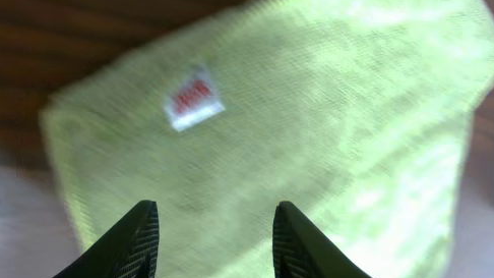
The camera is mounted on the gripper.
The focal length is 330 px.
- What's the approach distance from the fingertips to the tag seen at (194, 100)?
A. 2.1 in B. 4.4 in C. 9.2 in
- A. 2.1 in
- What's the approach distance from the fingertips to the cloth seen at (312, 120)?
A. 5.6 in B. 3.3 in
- B. 3.3 in
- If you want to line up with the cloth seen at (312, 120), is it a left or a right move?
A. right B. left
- A. right
